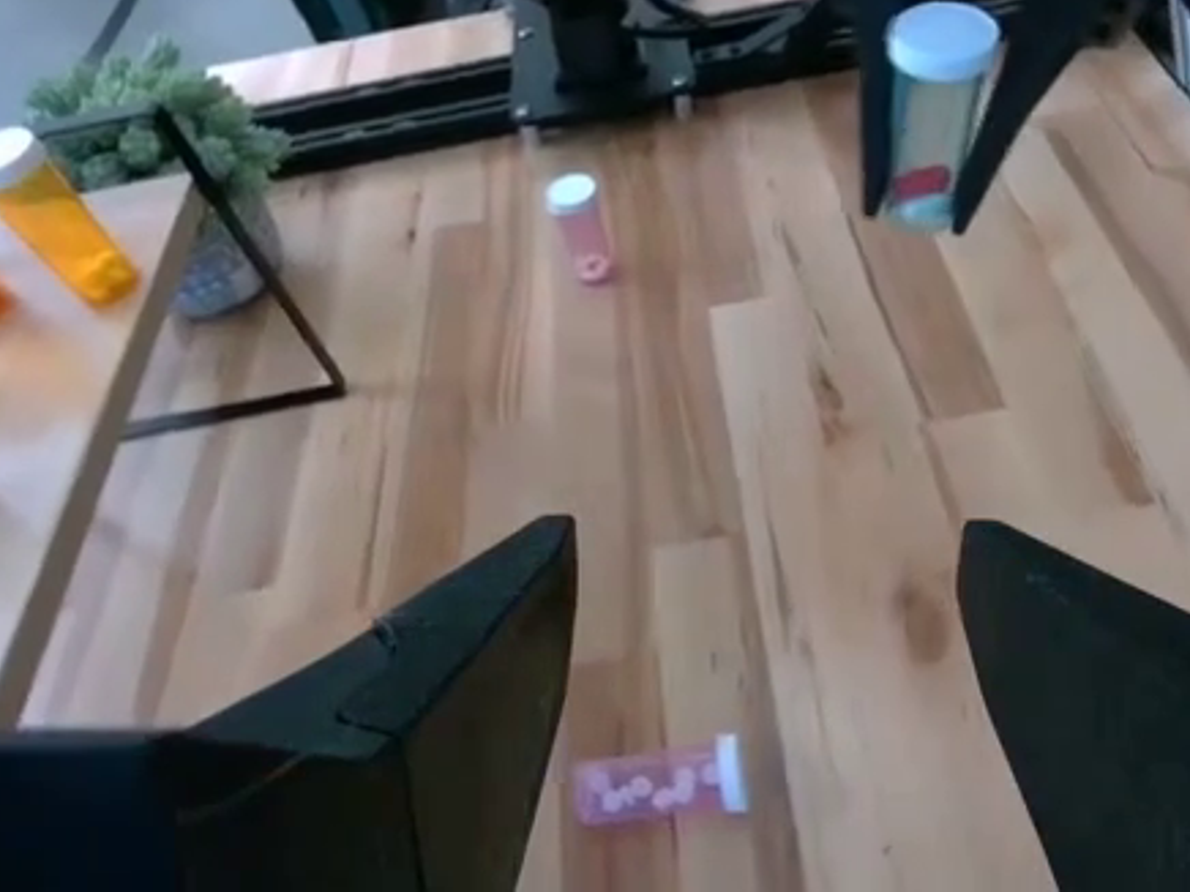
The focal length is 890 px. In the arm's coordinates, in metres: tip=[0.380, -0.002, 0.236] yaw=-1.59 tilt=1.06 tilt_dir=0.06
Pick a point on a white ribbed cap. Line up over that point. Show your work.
White ribbed cap: at (574, 192)
Where the gripper would land: below the image
Offset right in the image ≈ -0.107 m
Offset up in the image ≈ 0.338 m
Image right, in the arm's axes = (cos(yaw), sin(yaw)) = (cos(-1.59), sin(-1.59)) = (-0.019, -1.000)
Image up, in the arm's axes = (-sin(yaw), cos(yaw)) = (1.000, -0.019)
Move = offset right × image right + offset up × image up = -0.107 × (-0.019, -1.000) + 0.338 × (1.000, -0.019) = (0.340, 0.101) m
New position = tip + move = (0.380, -0.002) + (0.340, 0.101) = (0.720, 0.099) m
Distance to move = √(0.340² + 0.101²) = 0.355 m
Lined up to begin with (within 0.02 m)? 0.355 ≥ 0.02, so no
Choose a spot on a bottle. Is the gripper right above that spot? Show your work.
Bottle: at (4, 170)
Where the gripper would land: below the image
Offset right in the image ≈ -0.246 m
Offset up in the image ≈ 0.187 m
Image right, in the arm's axes = (cos(yaw), sin(yaw)) = (cos(-1.59), sin(-1.59)) = (-0.019, -1.000)
Image up, in the arm's axes = (-sin(yaw), cos(yaw)) = (1.000, -0.019)
Move = offset right × image right + offset up × image up = -0.246 × (-0.019, -1.000) + 0.187 × (1.000, -0.019) = (0.192, 0.242) m
New position = tip + move = (0.380, -0.002) + (0.192, 0.242) = (0.572, 0.240) m
Distance to move = √(0.192² + 0.242²) = 0.309 m
Lined up (within 0.02 m)? 0.309 ≥ 0.02, so no
